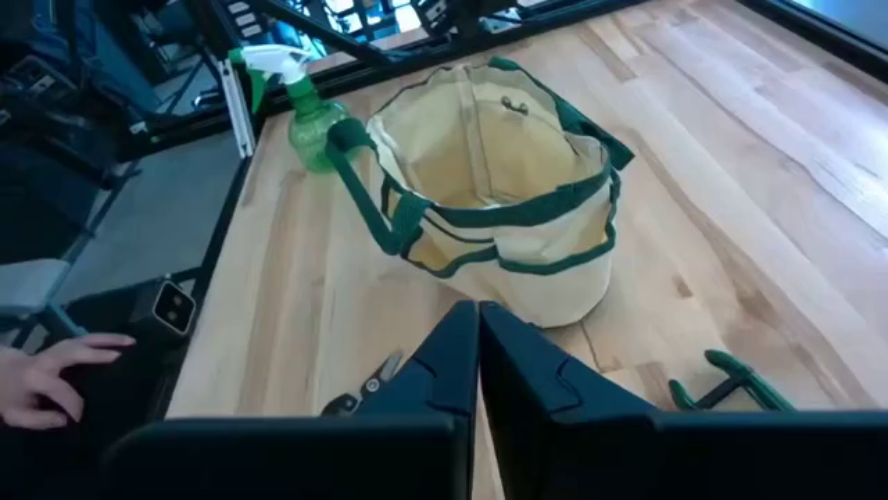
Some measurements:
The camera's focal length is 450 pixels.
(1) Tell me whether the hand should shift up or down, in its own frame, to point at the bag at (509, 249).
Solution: down
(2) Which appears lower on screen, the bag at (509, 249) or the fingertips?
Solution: the fingertips
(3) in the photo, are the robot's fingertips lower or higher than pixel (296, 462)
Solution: higher
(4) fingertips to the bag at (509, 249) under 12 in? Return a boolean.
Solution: true
